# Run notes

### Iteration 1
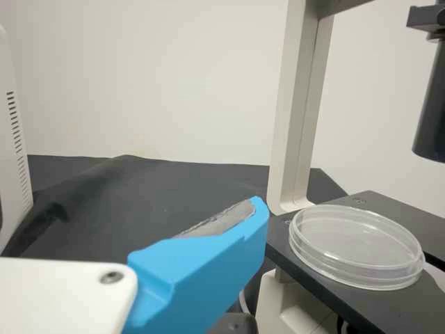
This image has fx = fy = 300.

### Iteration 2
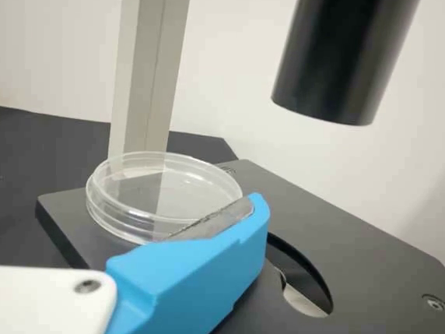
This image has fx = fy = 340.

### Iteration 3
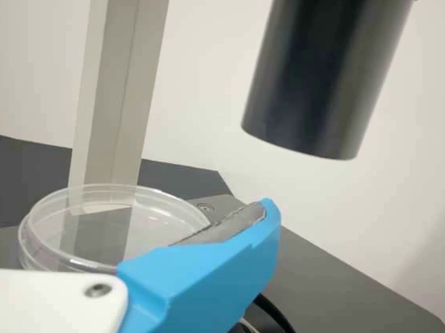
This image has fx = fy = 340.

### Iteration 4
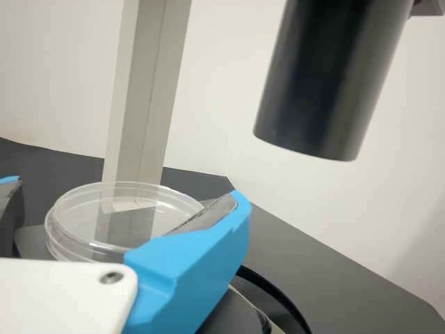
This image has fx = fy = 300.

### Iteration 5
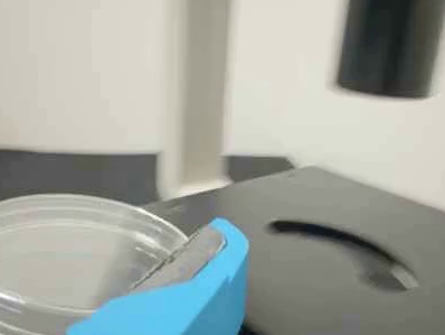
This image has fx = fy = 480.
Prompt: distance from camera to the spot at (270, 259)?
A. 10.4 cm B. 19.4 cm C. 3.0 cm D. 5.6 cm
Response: B.

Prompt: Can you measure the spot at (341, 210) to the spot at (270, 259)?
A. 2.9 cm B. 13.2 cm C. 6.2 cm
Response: C.

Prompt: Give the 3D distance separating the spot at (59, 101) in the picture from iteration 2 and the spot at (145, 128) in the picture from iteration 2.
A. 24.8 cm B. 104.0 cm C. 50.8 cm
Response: C.

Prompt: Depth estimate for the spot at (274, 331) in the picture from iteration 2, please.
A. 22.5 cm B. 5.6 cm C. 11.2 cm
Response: C.

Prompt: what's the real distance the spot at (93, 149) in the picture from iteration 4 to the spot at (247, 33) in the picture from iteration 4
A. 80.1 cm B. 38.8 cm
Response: B.

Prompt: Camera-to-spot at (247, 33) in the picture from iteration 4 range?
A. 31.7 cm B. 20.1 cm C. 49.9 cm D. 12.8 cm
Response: C.

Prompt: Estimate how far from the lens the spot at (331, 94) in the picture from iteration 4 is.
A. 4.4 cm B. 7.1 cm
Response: B.

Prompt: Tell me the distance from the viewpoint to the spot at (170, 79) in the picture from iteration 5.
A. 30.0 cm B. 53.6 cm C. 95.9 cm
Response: A.

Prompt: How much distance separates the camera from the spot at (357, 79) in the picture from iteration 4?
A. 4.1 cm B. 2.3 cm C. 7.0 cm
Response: C.

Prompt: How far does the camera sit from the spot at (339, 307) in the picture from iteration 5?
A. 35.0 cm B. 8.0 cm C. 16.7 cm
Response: C.

